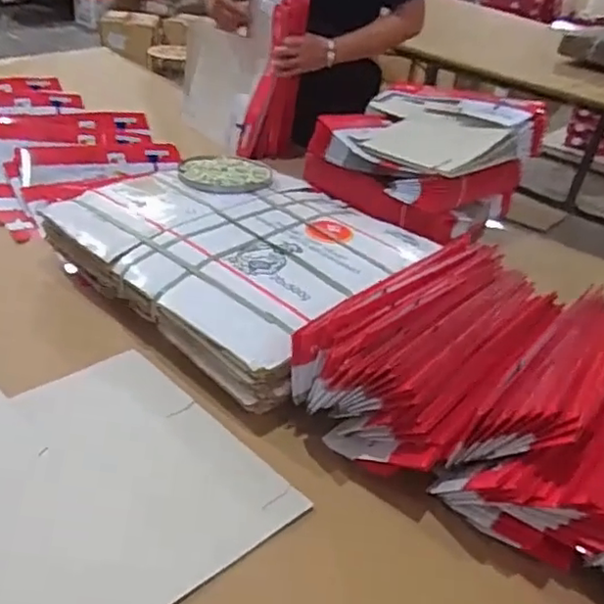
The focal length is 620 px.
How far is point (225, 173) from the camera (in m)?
1.111
